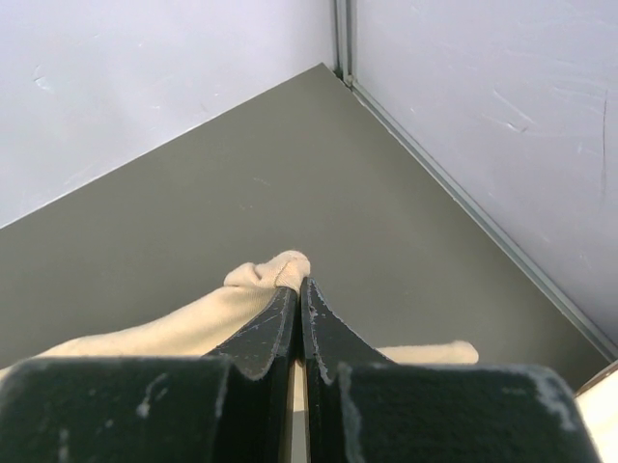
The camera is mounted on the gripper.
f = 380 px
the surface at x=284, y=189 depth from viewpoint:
56 cm
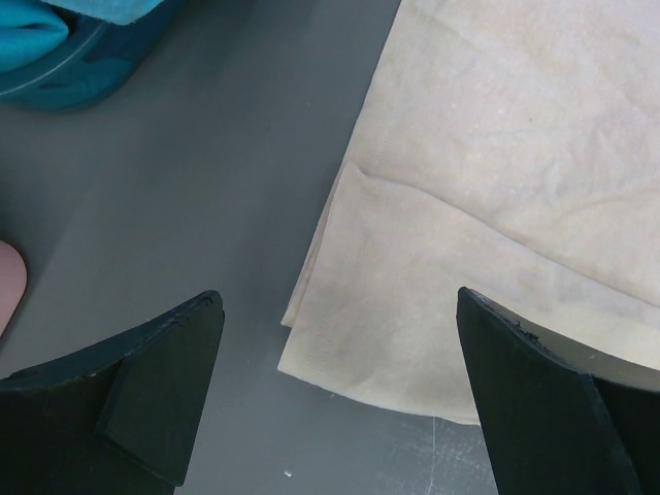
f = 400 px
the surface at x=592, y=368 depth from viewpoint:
8 cm
